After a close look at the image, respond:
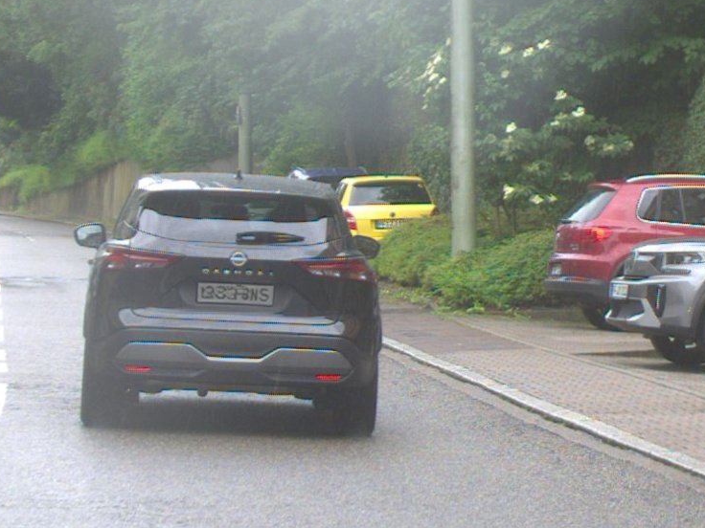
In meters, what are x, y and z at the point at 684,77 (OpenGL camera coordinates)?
(4.10, 2.31, -40.76)

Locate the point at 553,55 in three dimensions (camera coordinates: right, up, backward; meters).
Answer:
(2.38, 2.47, -38.90)

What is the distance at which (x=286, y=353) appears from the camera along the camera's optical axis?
1915 centimetres

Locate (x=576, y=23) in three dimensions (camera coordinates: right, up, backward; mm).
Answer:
(2655, 2845, -39077)

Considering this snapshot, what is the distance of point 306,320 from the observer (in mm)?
19167

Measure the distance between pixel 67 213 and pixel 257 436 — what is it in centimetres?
170

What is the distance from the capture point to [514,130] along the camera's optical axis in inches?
1553

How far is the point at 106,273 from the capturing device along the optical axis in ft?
62.7

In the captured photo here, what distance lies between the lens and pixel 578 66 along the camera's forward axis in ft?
128

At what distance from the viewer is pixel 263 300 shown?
19.2m

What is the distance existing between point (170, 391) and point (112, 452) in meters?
1.26

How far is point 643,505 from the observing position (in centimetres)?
1606

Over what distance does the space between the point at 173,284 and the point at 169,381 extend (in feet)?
1.87

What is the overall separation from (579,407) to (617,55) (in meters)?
16.6

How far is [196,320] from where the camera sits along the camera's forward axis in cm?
1919

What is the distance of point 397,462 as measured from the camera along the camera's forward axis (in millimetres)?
18385

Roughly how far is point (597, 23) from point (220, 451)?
20.9 m
